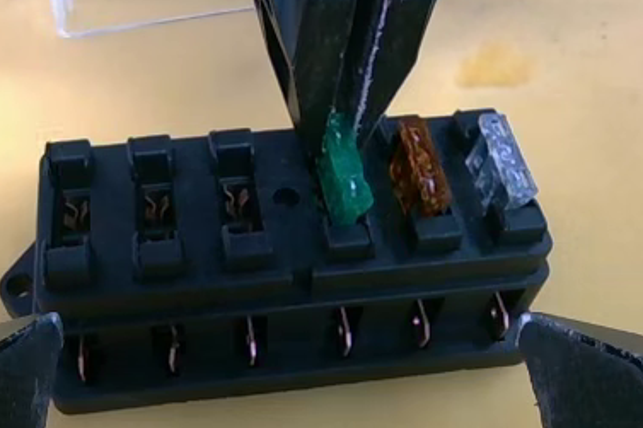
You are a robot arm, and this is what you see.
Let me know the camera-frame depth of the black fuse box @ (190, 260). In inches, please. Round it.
5
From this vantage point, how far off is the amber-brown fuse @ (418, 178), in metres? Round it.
0.13
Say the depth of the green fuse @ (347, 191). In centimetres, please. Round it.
12
